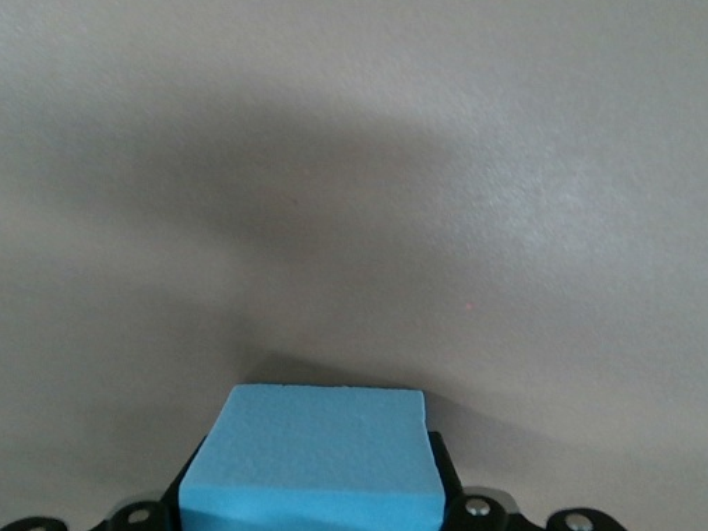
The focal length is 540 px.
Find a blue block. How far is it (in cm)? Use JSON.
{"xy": [313, 495], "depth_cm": 11.6}
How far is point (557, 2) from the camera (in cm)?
14.8
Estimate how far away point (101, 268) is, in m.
0.16
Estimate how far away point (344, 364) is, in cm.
16.6
